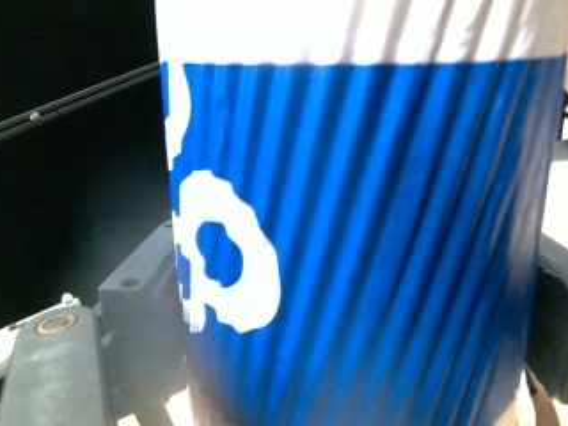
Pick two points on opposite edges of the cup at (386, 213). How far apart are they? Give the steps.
True size ≈ 5.7 cm
Opposite edges: (173, 213), (542, 213)
Apparent size = 542 − 173 = 369 px
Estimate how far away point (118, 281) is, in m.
0.07
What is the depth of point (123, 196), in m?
1.20
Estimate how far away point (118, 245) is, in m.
1.20
